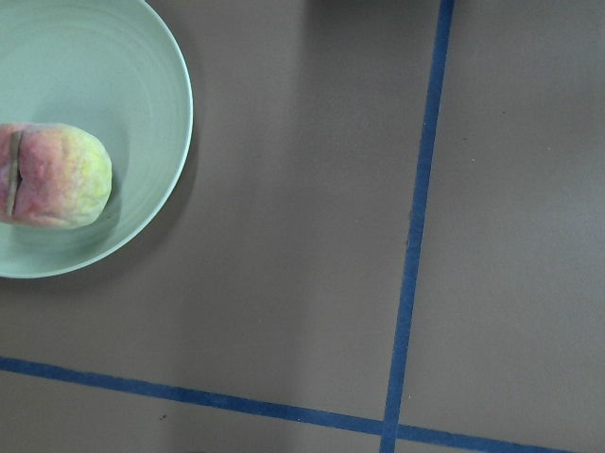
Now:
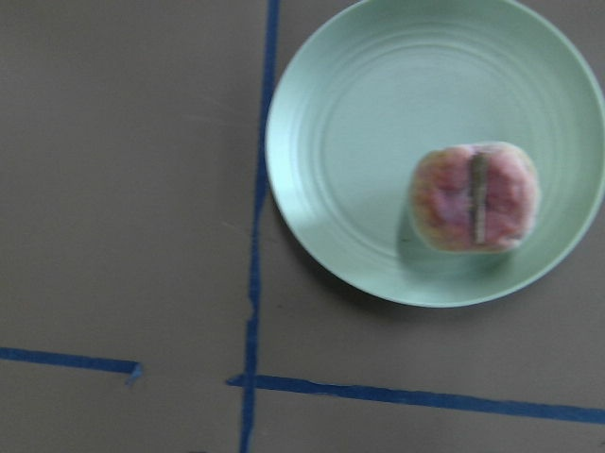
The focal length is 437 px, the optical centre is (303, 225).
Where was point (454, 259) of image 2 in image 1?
[59, 235]
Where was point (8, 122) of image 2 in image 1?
out of view
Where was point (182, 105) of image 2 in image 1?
out of view
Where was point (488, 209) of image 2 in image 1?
[20, 185]
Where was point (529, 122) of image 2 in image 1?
[145, 112]
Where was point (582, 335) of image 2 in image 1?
[170, 316]
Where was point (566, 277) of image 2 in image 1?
[165, 262]
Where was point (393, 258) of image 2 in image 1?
[7, 229]
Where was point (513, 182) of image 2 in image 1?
[39, 162]
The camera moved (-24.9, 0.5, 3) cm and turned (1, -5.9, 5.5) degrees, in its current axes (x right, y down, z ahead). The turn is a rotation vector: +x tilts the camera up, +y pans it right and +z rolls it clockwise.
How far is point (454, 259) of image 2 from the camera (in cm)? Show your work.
In image 1: (59, 235)
Lens distortion: small
Corrected for the turn = (59, 235) rotated by (-1, 5.9, -5.5) degrees = (117, 262)
Shift in x = 117 − 454 = -337 px
Pixels from centre = 117 − 303 = -186 px
Depth = (focal length × move right − pixels from centre × move ahead) ÷ shift = (437 × (-24.9) − (-186) × 3) ÷ (-337) = (-10881.3 − (-558)) ÷ (-337) = -10323.3 ÷ (-337) = 30.6 cm
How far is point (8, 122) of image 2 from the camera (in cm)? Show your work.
In image 1: out of view, so can't triangulate
Depth by eye ≈ 39.2 cm
